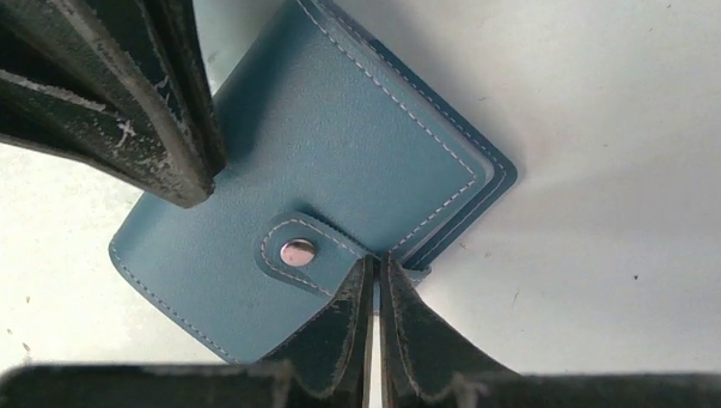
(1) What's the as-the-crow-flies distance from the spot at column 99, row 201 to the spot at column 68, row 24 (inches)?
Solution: 4 in
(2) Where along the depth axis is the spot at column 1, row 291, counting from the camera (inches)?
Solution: 8 in
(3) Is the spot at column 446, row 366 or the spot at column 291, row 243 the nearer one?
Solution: The spot at column 446, row 366
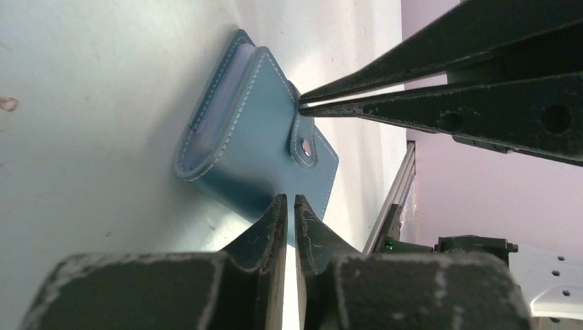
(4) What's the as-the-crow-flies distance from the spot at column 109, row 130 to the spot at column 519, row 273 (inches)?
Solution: 15 in
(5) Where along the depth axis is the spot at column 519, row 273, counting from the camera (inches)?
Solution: 12 in
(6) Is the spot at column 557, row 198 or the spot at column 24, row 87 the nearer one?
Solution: The spot at column 24, row 87
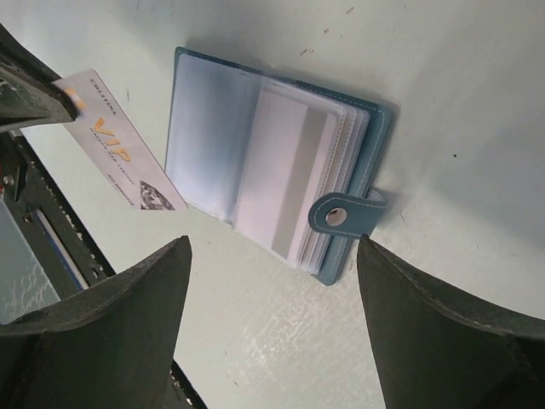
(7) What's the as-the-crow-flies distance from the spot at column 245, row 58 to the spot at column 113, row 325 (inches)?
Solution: 7 in
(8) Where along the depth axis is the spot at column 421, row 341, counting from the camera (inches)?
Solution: 3 in
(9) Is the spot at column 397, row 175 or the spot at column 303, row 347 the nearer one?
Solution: The spot at column 397, row 175
